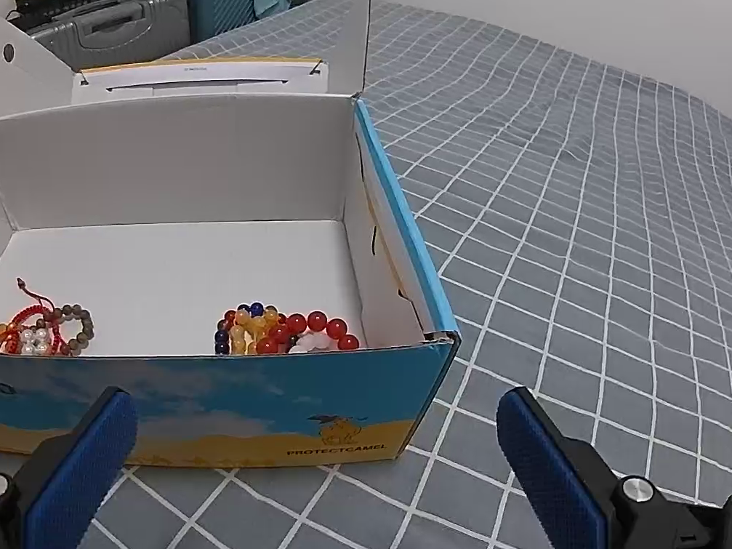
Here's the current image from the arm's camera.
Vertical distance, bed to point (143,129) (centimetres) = 10.5
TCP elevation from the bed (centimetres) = 12.3
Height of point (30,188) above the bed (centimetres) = 6.0
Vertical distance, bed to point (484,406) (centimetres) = 0.0
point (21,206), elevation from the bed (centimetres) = 4.2
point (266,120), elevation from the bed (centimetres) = 10.6
